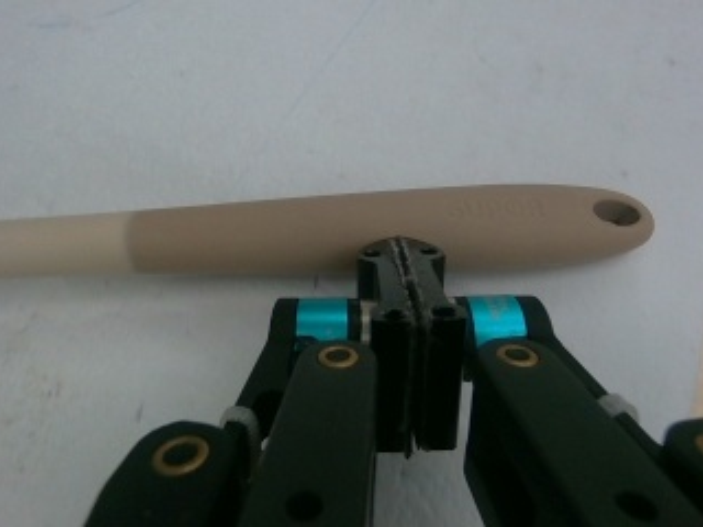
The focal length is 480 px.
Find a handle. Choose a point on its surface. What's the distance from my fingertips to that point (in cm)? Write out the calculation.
Where the fingertips would meet: pixel (384, 290), depth ≈ 11.2 cm
Handle: pixel (321, 236), depth ≈ 9.4 cm
Forward = object depth − fingertip depth = 9.4 − 11.2 = -1.8 cm
Right of the fingertips ≈ -1.4 cm
Down from the fingertips ≈ -1.2 cm
Distance = √(forward² + right² + down²) = √((-1.8)² + (-1.4)² + (-1.2)²) = 2.6 cm
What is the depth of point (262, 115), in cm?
14.3
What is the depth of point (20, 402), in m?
0.104
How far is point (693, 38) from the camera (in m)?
0.164
